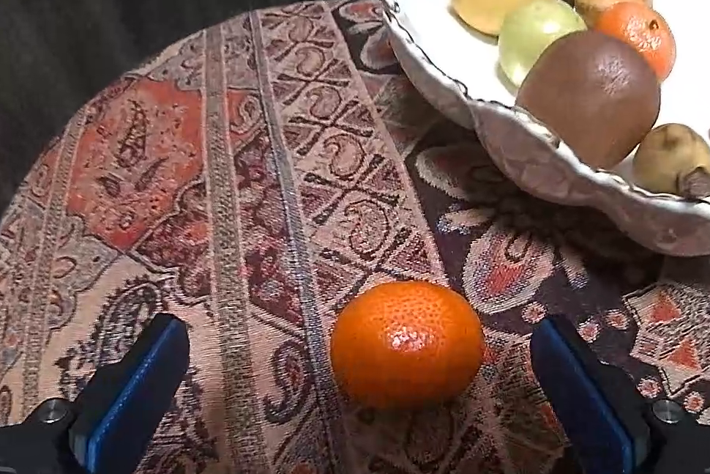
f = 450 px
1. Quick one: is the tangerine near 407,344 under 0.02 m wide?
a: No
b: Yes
a
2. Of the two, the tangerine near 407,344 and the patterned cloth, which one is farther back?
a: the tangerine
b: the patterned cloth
b
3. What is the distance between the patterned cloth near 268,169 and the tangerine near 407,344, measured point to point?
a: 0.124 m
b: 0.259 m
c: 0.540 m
a
